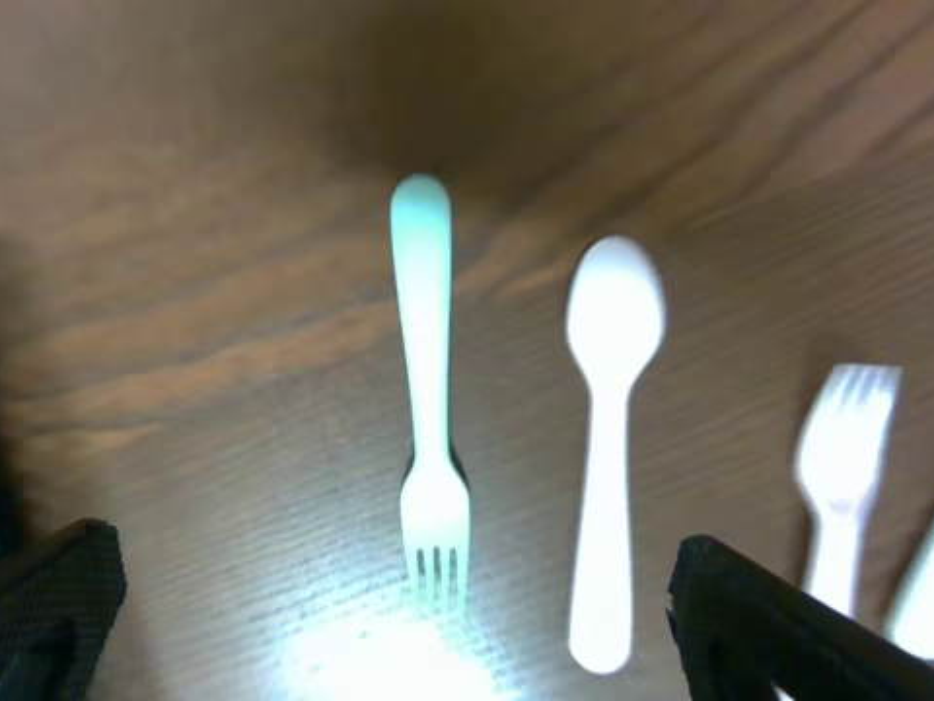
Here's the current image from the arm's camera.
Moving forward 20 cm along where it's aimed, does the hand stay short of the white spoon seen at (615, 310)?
No
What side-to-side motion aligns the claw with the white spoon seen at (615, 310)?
8.2 cm to the right
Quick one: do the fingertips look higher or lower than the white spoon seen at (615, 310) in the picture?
Lower
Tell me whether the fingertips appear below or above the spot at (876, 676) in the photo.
Above
